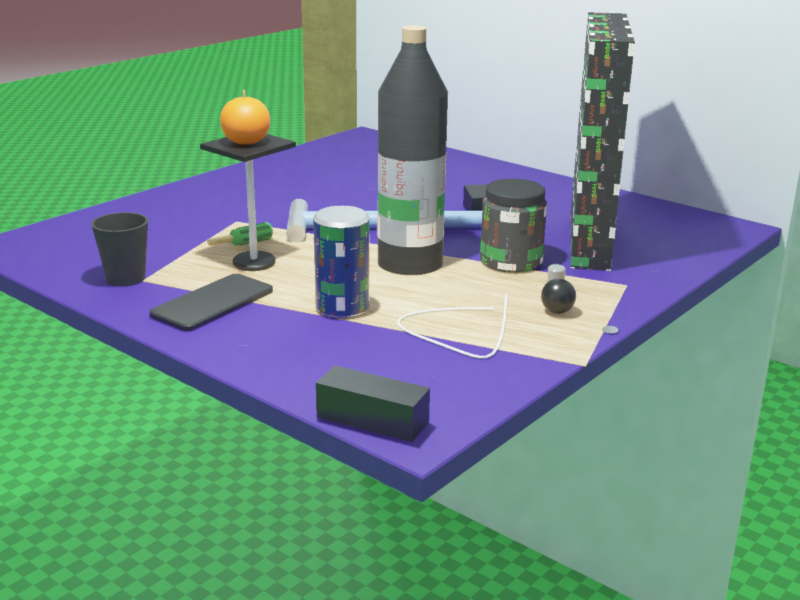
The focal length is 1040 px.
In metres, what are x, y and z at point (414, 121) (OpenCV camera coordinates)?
(0.018, -0.219, 1.273)

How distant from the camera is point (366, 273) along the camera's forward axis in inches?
48.43

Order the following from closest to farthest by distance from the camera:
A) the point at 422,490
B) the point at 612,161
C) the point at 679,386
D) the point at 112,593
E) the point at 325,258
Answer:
the point at 422,490, the point at 325,258, the point at 612,161, the point at 679,386, the point at 112,593

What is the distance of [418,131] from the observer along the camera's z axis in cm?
127.8

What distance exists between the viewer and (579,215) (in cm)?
135.5

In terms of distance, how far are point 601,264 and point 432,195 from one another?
249mm

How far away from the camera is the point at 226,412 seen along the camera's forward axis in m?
2.551

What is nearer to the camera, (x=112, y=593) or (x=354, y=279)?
(x=354, y=279)

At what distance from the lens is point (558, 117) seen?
5.661 feet

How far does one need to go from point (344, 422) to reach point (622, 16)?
734 millimetres

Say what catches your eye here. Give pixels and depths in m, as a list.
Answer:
- ball (558, 296): 1.233 m
- block (373, 403): 0.998 m

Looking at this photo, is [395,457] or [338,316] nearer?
[395,457]

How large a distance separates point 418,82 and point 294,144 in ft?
0.597

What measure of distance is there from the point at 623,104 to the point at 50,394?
1831mm

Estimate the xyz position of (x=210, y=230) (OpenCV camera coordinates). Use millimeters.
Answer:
(-274, -100, 1500)

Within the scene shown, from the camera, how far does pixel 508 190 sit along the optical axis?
134.7 centimetres

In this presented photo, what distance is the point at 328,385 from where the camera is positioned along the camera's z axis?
3.327 feet

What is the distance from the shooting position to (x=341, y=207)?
1234mm
